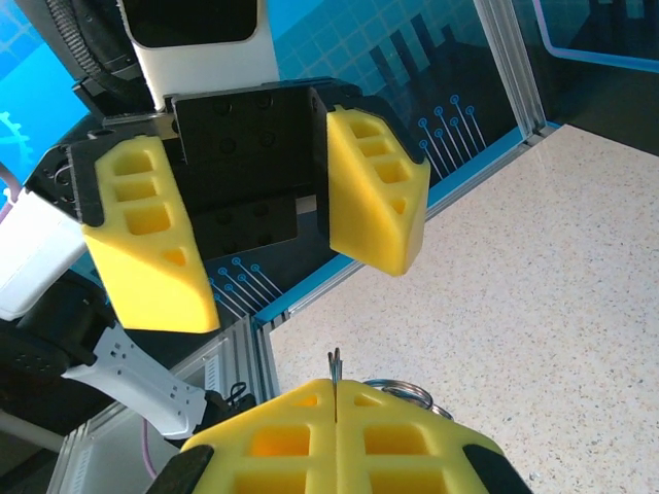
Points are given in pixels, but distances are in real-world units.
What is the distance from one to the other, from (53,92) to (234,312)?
0.526 meters

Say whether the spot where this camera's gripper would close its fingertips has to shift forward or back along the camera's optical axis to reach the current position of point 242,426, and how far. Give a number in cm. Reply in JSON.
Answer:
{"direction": "back", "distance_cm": 2.4}

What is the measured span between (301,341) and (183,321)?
26.64 inches

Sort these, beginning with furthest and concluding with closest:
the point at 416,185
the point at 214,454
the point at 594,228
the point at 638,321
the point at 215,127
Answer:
the point at 594,228 > the point at 638,321 > the point at 215,127 > the point at 416,185 > the point at 214,454

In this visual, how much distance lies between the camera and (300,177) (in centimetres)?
17.7

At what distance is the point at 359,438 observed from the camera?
66mm

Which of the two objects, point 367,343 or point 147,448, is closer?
point 367,343

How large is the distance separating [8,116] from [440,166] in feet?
2.486

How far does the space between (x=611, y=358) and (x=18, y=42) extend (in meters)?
0.876

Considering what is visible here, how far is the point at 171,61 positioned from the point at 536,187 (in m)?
0.681

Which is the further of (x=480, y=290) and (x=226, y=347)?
(x=226, y=347)

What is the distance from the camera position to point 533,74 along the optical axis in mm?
742

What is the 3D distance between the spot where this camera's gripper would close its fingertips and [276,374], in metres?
0.695

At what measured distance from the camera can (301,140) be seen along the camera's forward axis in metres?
0.168

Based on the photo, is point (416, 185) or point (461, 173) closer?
point (416, 185)

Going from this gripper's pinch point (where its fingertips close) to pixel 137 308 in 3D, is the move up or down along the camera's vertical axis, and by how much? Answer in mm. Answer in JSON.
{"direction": "up", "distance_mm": 20}

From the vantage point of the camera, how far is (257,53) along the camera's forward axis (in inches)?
5.92

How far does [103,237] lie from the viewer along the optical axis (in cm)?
9.9

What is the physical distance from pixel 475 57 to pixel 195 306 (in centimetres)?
80.1

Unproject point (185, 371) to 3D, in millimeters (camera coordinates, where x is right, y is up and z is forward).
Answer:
(-330, -273, 912)

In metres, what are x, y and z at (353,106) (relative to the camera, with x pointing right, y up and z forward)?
(0.008, 0.054, 0.151)

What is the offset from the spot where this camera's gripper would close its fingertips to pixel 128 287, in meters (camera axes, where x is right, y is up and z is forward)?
(-0.053, 0.025, 0.010)

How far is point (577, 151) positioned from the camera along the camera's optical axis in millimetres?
687

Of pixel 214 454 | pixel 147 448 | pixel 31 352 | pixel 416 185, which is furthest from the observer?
pixel 147 448

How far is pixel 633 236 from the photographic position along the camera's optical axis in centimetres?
53.4

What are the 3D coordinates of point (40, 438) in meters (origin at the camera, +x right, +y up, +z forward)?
(-1.339, -0.867, 1.840)

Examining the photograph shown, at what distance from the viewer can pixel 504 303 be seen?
578 millimetres
